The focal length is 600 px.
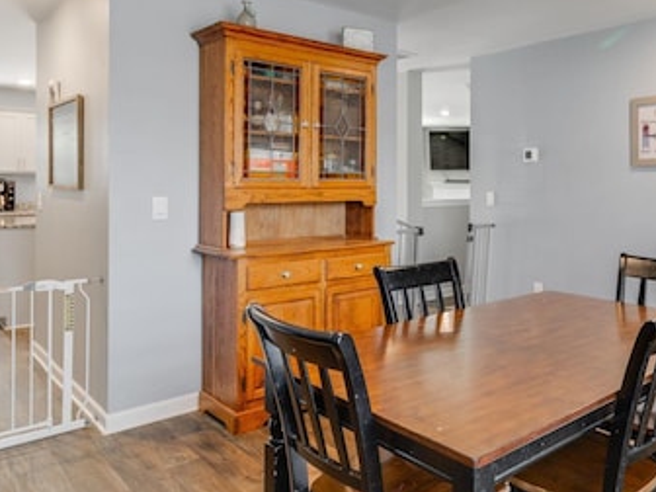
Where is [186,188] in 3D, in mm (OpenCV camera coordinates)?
(-740, -324, 3417)

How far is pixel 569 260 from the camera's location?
14.2 ft

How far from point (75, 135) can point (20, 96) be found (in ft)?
16.1

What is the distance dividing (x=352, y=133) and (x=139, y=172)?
47.7 inches

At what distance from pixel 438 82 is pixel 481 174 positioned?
240 cm

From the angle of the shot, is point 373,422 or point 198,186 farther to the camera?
point 198,186

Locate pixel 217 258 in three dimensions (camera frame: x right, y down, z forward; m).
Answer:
(-0.55, 0.05, 3.30)

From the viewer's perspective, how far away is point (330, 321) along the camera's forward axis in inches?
135

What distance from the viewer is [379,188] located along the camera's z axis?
13.4ft

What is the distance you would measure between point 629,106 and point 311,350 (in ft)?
11.4

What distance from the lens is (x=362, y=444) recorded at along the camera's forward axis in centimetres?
132

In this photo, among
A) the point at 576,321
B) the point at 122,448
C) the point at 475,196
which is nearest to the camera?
the point at 576,321

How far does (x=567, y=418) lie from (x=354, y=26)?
10.7 feet

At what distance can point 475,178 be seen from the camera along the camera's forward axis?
16.6ft

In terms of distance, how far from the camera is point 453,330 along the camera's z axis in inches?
80.6

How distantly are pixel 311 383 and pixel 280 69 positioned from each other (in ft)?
7.37

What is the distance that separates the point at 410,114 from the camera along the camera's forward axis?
6162 millimetres

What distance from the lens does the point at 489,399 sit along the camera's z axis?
1.42 m

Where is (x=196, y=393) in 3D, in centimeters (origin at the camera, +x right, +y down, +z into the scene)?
(-68, 79, 353)

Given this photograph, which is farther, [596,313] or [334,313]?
[334,313]

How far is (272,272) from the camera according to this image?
3.20 meters

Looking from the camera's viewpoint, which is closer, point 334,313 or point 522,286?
point 334,313

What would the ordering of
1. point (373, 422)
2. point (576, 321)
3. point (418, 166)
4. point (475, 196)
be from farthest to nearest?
point (418, 166)
point (475, 196)
point (576, 321)
point (373, 422)
